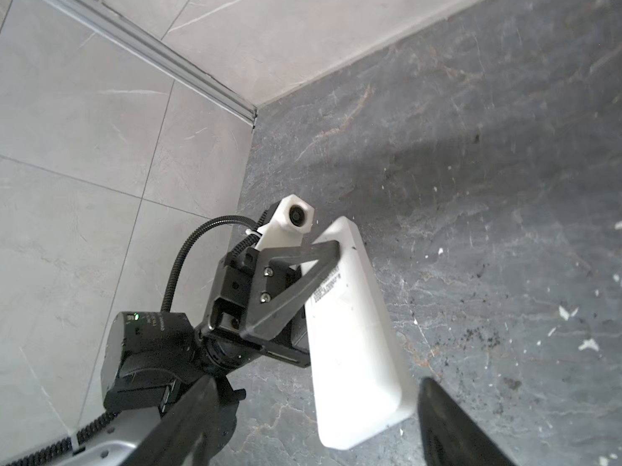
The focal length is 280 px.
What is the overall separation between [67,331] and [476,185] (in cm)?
70.3

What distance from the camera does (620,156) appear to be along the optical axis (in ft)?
0.72

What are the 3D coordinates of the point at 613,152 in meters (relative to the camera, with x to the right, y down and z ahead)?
(0.249, -0.062, 0.223)

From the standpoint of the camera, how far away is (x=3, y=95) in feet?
1.54

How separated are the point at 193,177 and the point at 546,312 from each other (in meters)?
0.68

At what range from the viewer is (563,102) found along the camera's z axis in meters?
0.26

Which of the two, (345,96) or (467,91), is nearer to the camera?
(467,91)

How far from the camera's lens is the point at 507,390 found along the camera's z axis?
0.24 m

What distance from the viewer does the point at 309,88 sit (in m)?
0.56

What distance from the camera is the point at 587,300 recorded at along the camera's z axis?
217 mm

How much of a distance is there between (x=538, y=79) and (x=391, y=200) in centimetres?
18.6

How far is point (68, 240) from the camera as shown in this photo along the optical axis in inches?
20.86

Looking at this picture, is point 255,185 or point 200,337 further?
point 255,185

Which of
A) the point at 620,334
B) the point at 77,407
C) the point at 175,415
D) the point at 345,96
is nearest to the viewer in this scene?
the point at 175,415

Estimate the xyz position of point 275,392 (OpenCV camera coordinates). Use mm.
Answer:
(-55, 231, 443)

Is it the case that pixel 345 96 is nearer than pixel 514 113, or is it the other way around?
pixel 514 113

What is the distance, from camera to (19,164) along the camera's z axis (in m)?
0.48

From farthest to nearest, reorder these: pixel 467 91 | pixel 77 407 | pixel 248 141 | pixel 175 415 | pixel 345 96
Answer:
pixel 248 141 > pixel 77 407 > pixel 345 96 > pixel 467 91 > pixel 175 415

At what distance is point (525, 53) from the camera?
11.29 inches

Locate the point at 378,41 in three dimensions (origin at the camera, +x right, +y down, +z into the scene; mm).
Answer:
(108, -289, 447)

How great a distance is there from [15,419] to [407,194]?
720 mm

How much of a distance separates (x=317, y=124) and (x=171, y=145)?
1.142 ft

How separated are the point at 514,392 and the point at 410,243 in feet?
0.53
